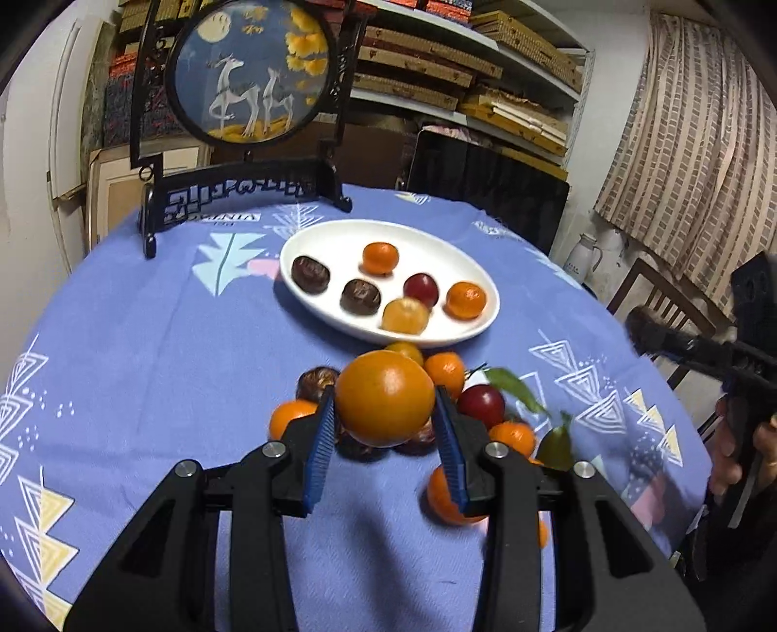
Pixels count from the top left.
If someone denied that the smooth round orange at pixel column 384, row 395 is nearer the camera than the green leaf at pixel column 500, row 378, would they be right or wrong?
wrong
A robot reported the green leaf as the more distant object compared with the smooth round orange at pixel column 384, row 395. Was that report accurate?
yes
